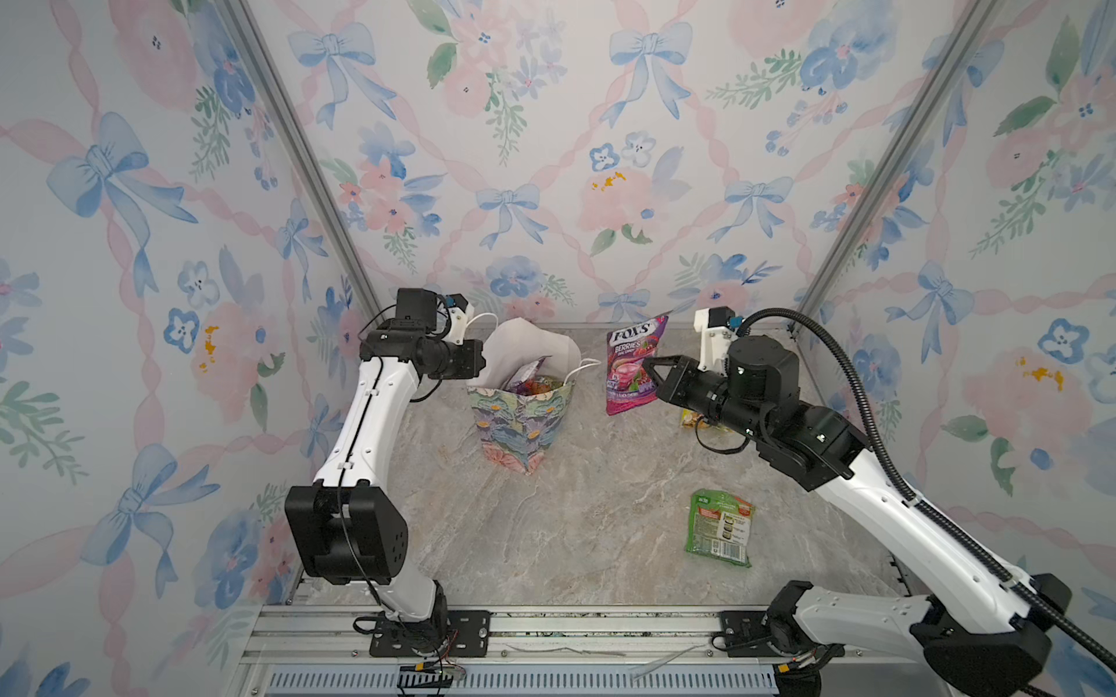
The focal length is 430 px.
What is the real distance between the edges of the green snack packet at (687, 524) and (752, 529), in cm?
12.7
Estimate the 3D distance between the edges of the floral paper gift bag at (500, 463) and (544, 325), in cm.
31.8
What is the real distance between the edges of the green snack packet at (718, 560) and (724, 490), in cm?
14.1
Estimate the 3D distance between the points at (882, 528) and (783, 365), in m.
0.189
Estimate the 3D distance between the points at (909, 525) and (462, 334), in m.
0.639
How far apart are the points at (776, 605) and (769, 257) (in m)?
0.797
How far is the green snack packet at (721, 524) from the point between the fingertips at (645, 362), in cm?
42.8
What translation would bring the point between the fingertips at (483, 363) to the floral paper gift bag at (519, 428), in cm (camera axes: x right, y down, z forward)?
7.1, 12.4, -1.2
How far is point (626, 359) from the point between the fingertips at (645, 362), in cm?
4.4
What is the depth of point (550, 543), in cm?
85.8
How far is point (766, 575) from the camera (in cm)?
82.0
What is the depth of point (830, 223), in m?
1.022
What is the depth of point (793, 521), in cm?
88.3
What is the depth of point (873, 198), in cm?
93.6
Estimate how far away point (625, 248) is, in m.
1.080
